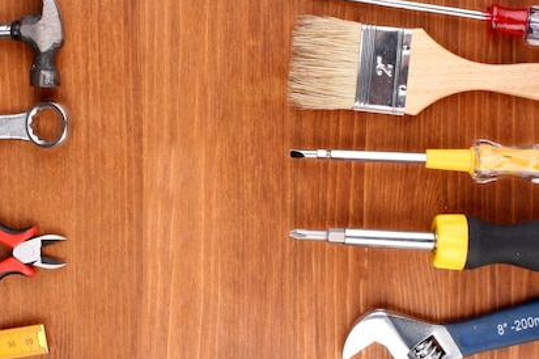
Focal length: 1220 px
Operator: distance camera the paint brush metal ferrule near x=382, y=70
I need it in millimeters. Just the number.
Robot: 695
Operator: Estimate how far from the lens the paint brush bristle near x=323, y=63 is. I need it in millimeters. Just the number.
Robot: 698
Operator: Need depth of the adjustable wrench jaw near x=407, y=351 from the camera. I need it in millimeters. Just the number.
Robot: 710
Operator: I'm wondering how far the paint brush metal ferrule near x=382, y=70 is from the paint brush bristle near x=323, y=63. I need it in millimeters. Just the number.
Robot: 34
Operator: Camera-to-screwdriver shaft near x=402, y=4 range in millimeters? Just the number.
Robot: 707
Operator: In this picture, how far from the camera is pixel x=42, y=105 in millimeters? Just the number.
Robot: 714
